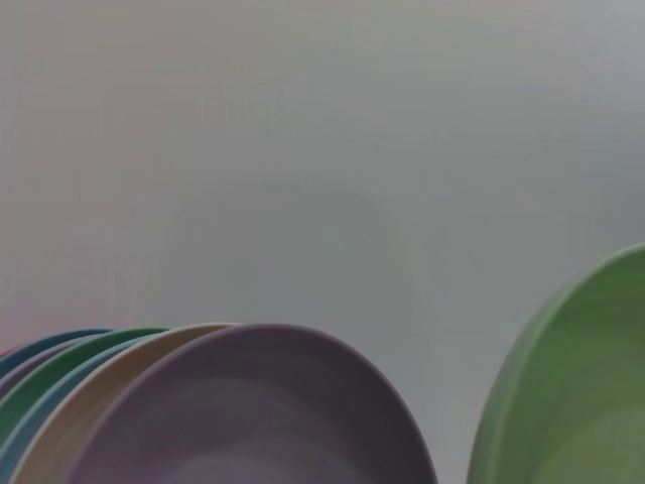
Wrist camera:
Question: Which is nearer to the camera, would you say: pixel x=554, y=279 or the lavender plate at pixel x=251, y=425?
Answer: The lavender plate at pixel x=251, y=425.

Question: Which is nearer to the camera, would you say: pixel x=291, y=271 or pixel x=594, y=157?
Answer: Pixel x=291, y=271.

Question: What's the spatial distance between pixel x=291, y=271 and the lavender plate at pixel x=251, y=425, in cm? Roughly is fine.
Answer: 21 centimeters.

Question: Work out how far pixel x=108, y=24 is from pixel x=594, y=157. In cm, please. Roughly is fine.
Answer: 43 centimeters.

Question: Say the depth of pixel x=108, y=24. In cm, please. Roughly is fine.
Answer: 45 centimeters.

Question: What depth would a depth sensor at the camera report for pixel x=439, y=358, in cm? Roughly is fine.
Answer: 51 centimeters.

Question: Is pixel x=186, y=234 out past 80 centimeters from the camera? Answer yes or no.
Answer: No.

Question: How far does the camera sit from pixel x=277, y=211, in cm? Roughly is fine.
Answer: 49 centimeters.

